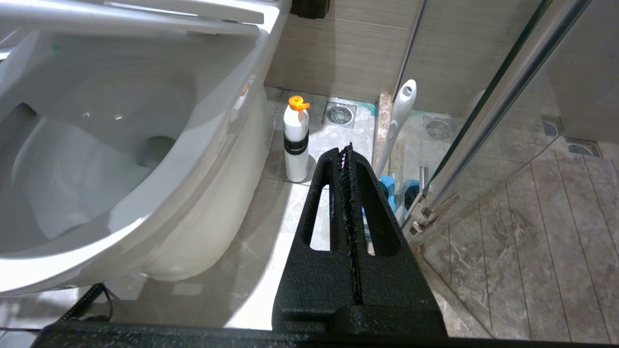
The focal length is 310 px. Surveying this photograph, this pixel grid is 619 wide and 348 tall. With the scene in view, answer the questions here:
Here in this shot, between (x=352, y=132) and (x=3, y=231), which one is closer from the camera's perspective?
(x=3, y=231)

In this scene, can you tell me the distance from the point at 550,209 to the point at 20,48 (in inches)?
45.00

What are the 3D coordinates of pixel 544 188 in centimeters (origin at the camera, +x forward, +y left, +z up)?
(82.3, -62.2, -4.0)

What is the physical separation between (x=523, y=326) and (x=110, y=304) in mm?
873

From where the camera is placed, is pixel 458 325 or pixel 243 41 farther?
pixel 458 325

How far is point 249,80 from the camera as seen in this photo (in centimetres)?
48.2

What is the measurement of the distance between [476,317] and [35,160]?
844 mm

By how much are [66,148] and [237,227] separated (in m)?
0.353

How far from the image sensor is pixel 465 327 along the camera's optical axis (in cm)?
61.7

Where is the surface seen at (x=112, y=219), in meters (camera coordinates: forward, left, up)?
(0.341, 0.219, -0.051)

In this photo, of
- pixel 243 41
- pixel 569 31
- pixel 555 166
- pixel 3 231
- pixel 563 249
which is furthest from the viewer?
pixel 555 166

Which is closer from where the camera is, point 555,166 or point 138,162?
point 138,162

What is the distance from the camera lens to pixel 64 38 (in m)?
0.498

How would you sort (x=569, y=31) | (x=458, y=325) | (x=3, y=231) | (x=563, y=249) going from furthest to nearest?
(x=563, y=249) > (x=458, y=325) > (x=3, y=231) > (x=569, y=31)

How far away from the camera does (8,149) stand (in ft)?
1.464

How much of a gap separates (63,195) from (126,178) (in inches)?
3.77

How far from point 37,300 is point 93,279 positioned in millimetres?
489

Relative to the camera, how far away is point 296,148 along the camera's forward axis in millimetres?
695

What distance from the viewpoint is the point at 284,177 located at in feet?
2.686

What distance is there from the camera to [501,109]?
0.277 meters

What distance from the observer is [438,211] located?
1.414 ft

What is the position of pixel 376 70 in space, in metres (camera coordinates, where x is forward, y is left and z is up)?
(0.872, -0.184, 0.289)

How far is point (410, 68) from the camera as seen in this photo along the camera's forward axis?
30.97 inches
